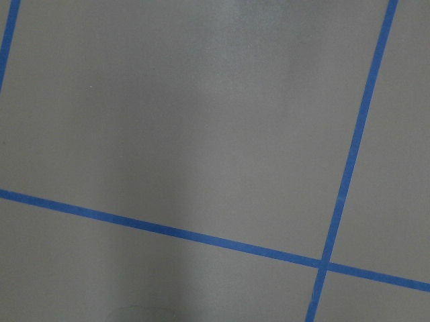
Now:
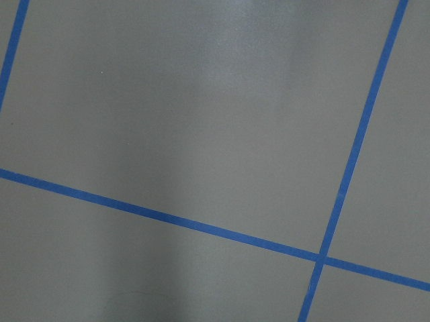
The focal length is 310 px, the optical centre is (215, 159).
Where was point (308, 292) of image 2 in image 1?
[312, 299]
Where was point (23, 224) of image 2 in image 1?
[21, 243]
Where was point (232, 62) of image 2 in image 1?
[222, 69]
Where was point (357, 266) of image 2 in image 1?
[362, 271]
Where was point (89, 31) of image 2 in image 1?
[77, 46]
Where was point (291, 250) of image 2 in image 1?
[293, 257]
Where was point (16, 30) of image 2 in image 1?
[4, 50]
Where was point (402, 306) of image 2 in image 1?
[411, 310]
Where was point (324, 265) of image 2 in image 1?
[327, 272]
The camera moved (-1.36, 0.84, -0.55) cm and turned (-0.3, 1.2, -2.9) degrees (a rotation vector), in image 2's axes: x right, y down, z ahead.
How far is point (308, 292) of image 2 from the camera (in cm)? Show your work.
Match in image 1: (312, 299)
Lens distortion: small
Corrected for the turn = (312, 299) rotated by (0.3, -1.2, 2.9) degrees = (298, 301)
Parallax in x = 298 - 308 = -10 px
Pixels from centre = 298 - 215 = 83 px
Depth = (focal length · move right - pixels from centre · move ahead) / parallax = (310 · (-1.36) - 83 · (-0.55)) / (-10) = (-421.6 - (-45.65)) / (-10) = -375.95 / (-10) = 37.6 cm
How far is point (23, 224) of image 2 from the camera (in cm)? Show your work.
Match in image 1: (21, 243)
Lens distortion: small
Corrected for the turn = (21, 243) rotated by (0.3, -1.2, 2.9) degrees = (8, 232)
Parallax in x = 8 - 23 = -15 px
Pixels from centre = 8 - 215 = -207 px
Depth = (focal length · move right - pixels from centre · move ahead) / parallax = (310 · (-1.36) - (-207) · (-0.55)) / (-15) = (-421.6 - 113.85) / (-15) = -535.45 / (-15) = 35.7 cm
